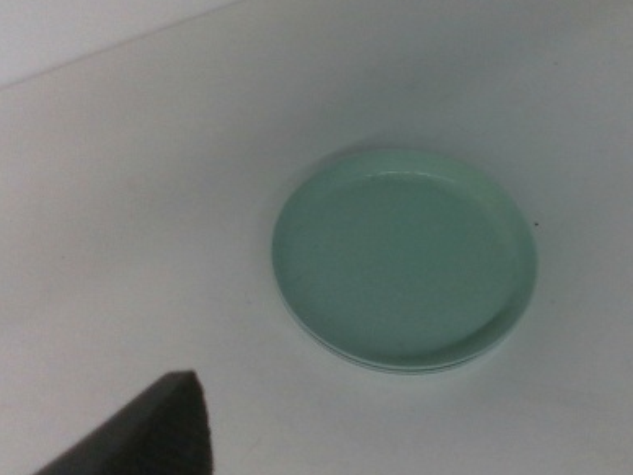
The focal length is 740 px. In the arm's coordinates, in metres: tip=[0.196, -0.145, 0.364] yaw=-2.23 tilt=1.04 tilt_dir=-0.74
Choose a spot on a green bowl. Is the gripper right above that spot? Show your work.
Green bowl: at (407, 255)
Going straight down, the gripper lands: below the picture
Error right in the picture ≈ 0.030 m
Error up in the picture ≈ 0.278 m
Picture right, in the arm's axes = (cos(yaw), sin(yaw)) = (cos(-2.23), sin(-2.23)) = (-0.612, -0.790)
Picture up, in the arm's axes = (-sin(yaw), cos(yaw)) = (0.790, -0.612)
Move = error right · picture right + error up · picture up = 0.030 · (-0.612, -0.790) + 0.278 · (0.790, -0.612) = (0.201, -0.194) m
Goal = tip + move = (0.196, -0.145) + (0.201, -0.194) = (0.397, -0.339) m
Length of the move = √(0.201² + (-0.194)²) = 0.279 m
Lined up (within 0.02 m)? 0.279 ≥ 0.02, so no
